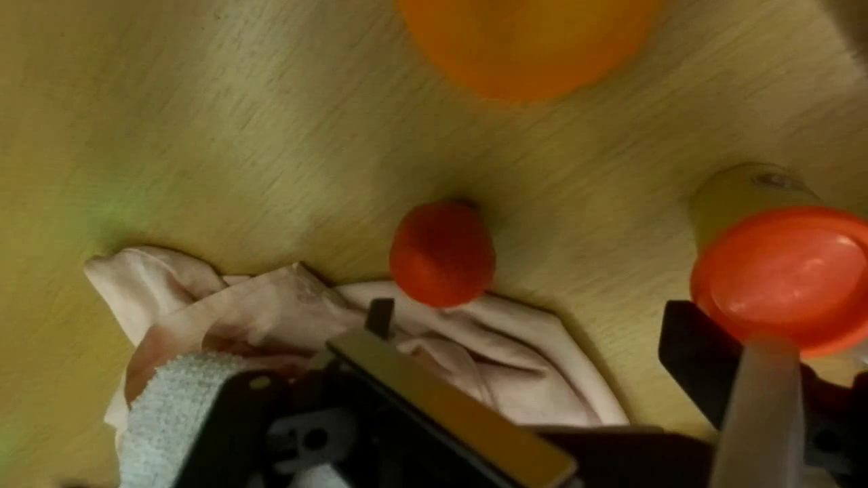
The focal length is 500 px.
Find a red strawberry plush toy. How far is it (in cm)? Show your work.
Position in the image: (442, 254)
Opposite edges: (427, 204), (454, 306)
Apparent span = sqrt((454 - 427)**2 + (306 - 204)**2) = 106 px
Real span ~ 4.3 cm
Distance = focal length * real span / apparent span = 500 * 4.3 / 106 = 20.3 cm
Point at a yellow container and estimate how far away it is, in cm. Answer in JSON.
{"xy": [780, 278], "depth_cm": 14.6}
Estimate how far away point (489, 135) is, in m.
0.20
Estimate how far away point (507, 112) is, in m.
0.19
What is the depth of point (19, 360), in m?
0.41
